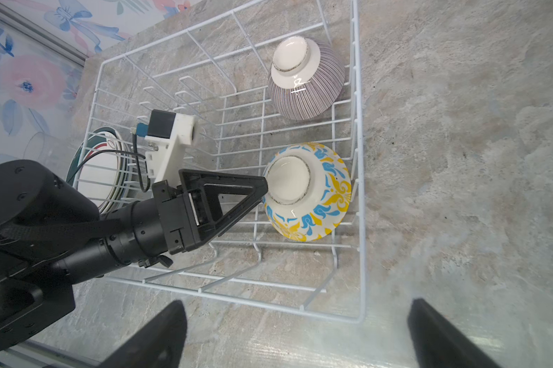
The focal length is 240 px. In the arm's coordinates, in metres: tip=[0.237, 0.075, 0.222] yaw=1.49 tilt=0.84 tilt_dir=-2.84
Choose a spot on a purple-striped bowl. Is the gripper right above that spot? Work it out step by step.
Purple-striped bowl: at (310, 85)
Going straight down, the gripper lands at: (363, 274)
Gap right in the image ≈ -0.037 m
Gap up in the image ≈ 0.212 m
Image right, in the arm's axes = (cos(yaw), sin(yaw)) = (cos(1.49), sin(1.49)) = (0.081, 0.997)
Image up, in the arm's axes = (-sin(yaw), cos(yaw)) = (-0.997, 0.081)
Move = gap right * image right + gap up * image up = -0.037 * (0.081, 0.997) + 0.212 * (-0.997, 0.081) = (-0.214, -0.020) m
Goal = tip + move = (0.237, 0.075) + (-0.214, -0.020) = (0.023, 0.055) m
Length of the move = sqrt((-0.214)^2 + (-0.020)^2) = 0.215 m
Lined up (within 0.02 m)? 0.215 >= 0.02, so no
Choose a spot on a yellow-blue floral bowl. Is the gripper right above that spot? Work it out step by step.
Yellow-blue floral bowl: at (307, 191)
Going straight down, the gripper lands at: (363, 274)
Gap right in the image ≈ -0.037 m
Gap up in the image ≈ 0.079 m
Image right, in the arm's axes = (cos(yaw), sin(yaw)) = (cos(1.49), sin(1.49)) = (0.081, 0.997)
Image up, in the arm's axes = (-sin(yaw), cos(yaw)) = (-0.997, 0.081)
Move = gap right * image right + gap up * image up = -0.037 * (0.081, 0.997) + 0.079 * (-0.997, 0.081) = (-0.082, -0.030) m
Goal = tip + move = (0.237, 0.075) + (-0.082, -0.030) = (0.155, 0.045) m
Length of the move = sqrt((-0.082)^2 + (-0.030)^2) = 0.087 m
Lined up (within 0.02 m)? 0.087 >= 0.02, so no
